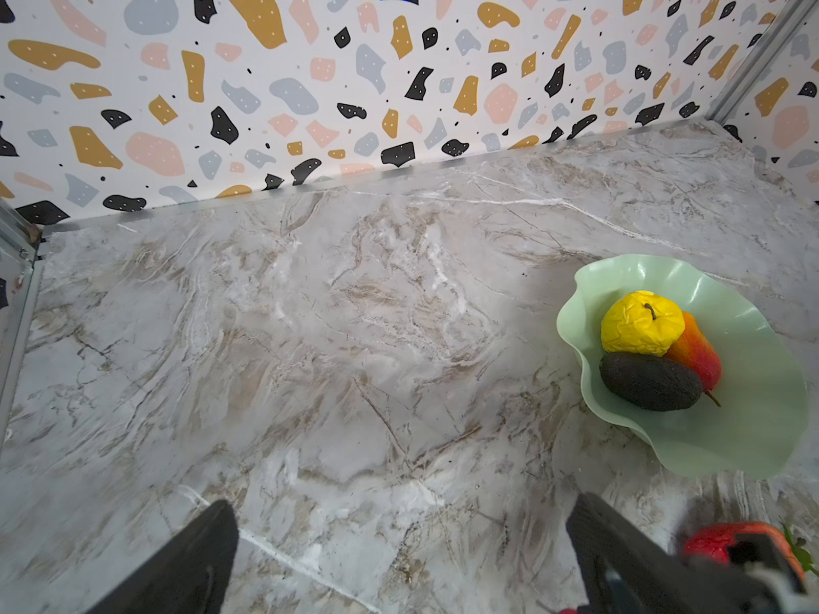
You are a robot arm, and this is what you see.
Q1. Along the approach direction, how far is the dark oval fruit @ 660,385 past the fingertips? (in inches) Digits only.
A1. 7.9

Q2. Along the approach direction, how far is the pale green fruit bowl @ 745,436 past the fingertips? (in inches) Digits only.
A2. 6.8

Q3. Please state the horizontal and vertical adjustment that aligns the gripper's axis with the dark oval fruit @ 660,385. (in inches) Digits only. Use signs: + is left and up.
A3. -9.7, -4.4

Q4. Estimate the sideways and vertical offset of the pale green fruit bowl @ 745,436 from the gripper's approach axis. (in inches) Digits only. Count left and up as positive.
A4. -12.5, -5.7

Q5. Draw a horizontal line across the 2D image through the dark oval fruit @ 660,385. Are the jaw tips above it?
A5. no

